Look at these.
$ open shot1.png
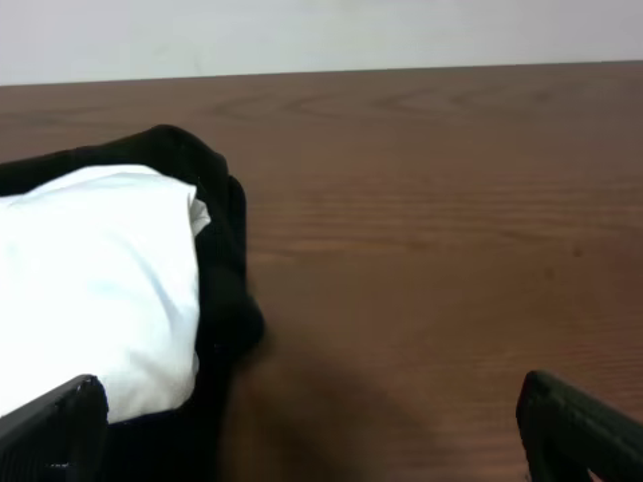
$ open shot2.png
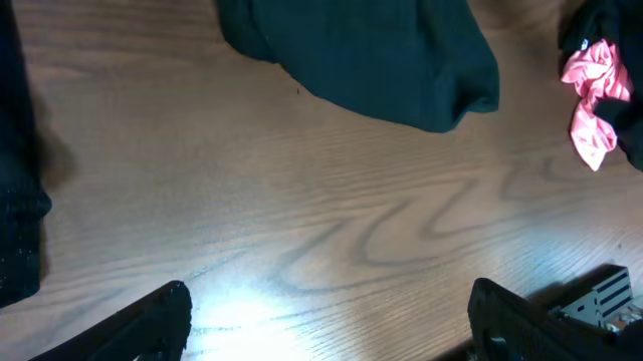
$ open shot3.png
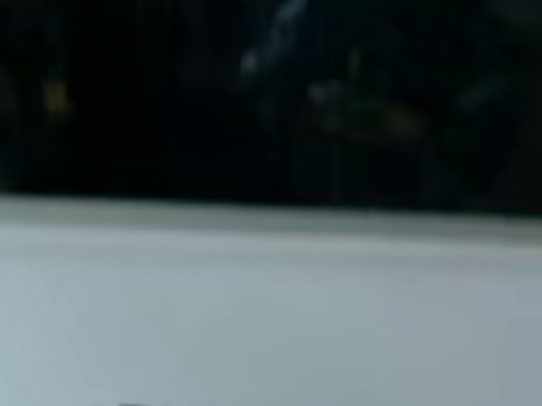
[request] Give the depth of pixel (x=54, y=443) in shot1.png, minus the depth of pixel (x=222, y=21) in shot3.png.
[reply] -50.3 cm
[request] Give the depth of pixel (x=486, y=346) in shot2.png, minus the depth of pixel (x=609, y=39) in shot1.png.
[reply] -54.1 cm
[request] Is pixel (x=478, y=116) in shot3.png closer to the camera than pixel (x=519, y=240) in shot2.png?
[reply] no
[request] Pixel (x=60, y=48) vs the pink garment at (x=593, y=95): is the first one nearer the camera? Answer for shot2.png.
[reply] yes
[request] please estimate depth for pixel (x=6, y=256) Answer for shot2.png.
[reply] 21.6 cm
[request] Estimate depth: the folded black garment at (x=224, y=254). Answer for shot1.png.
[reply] 23.7 cm
